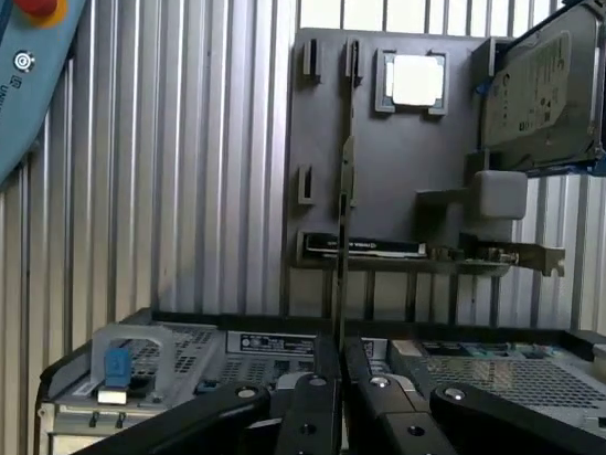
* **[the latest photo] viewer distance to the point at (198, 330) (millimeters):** 385
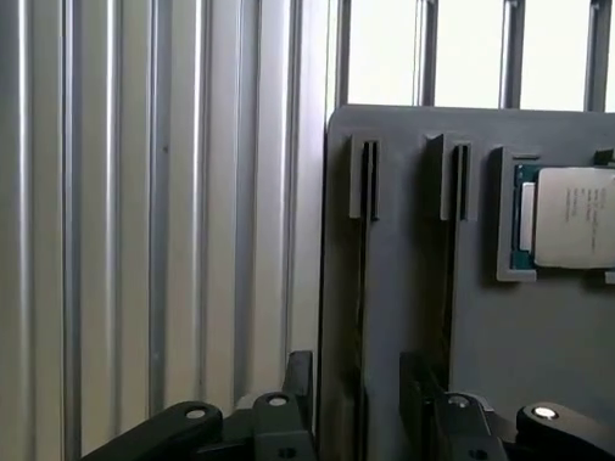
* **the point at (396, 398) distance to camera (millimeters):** 217
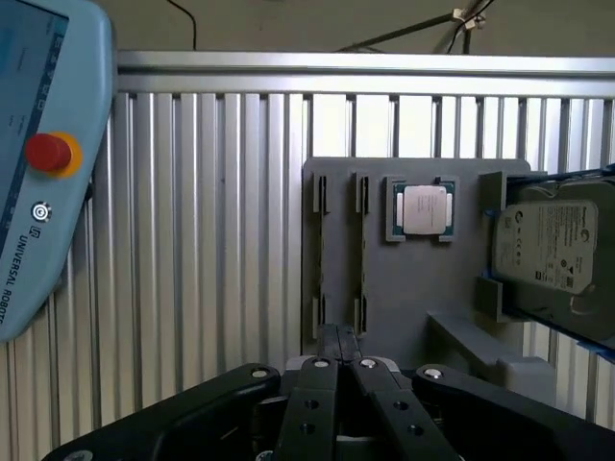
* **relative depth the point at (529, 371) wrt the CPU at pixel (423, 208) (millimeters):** -120
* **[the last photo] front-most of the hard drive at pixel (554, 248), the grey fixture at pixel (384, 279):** hard drive
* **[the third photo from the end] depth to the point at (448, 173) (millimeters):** 398
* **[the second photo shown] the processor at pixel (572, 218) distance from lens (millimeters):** 199
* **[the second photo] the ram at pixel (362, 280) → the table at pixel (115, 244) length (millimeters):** 117
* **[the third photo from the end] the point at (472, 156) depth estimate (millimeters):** 385
